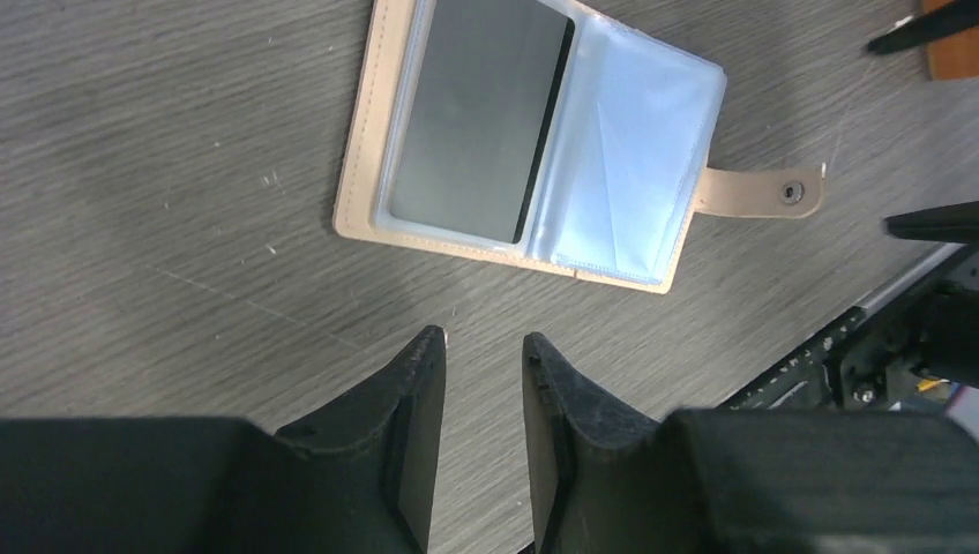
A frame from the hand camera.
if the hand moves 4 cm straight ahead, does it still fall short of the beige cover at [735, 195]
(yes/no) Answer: Yes
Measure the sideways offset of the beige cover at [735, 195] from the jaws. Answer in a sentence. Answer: I need to move sideways to line up with the beige cover at [735, 195], and the move is 4.6 in right.
